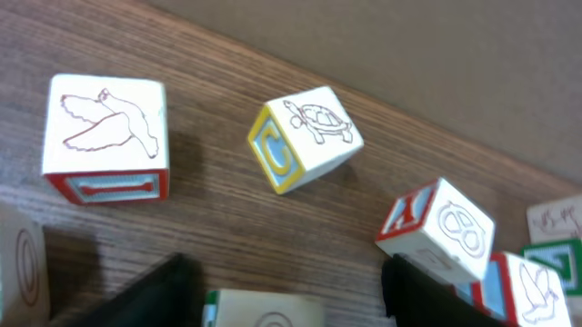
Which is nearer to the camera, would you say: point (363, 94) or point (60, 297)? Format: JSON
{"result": "point (60, 297)"}
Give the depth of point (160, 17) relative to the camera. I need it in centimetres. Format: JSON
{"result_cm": 14.0}
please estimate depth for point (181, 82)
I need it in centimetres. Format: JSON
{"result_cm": 13.0}
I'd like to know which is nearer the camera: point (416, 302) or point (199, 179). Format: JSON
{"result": "point (416, 302)"}
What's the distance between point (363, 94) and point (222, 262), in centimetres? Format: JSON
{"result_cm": 12.0}
